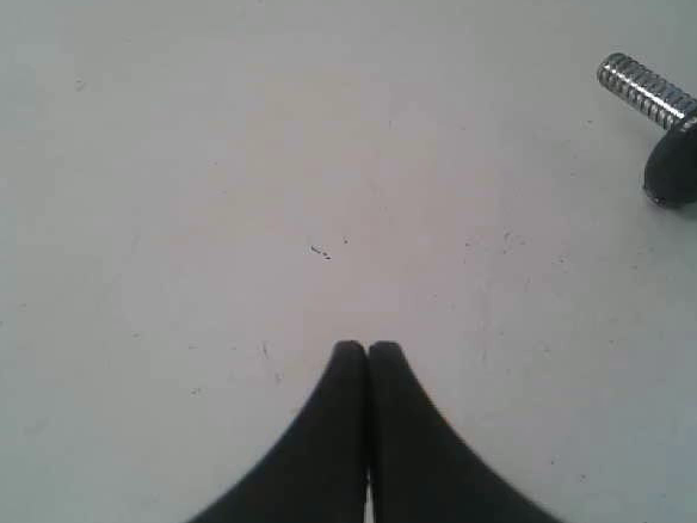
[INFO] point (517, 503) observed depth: 68 mm
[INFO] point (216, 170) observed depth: 378 mm
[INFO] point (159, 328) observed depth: 292 mm
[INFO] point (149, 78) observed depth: 455 mm
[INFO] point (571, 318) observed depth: 299 mm
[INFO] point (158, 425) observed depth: 260 mm
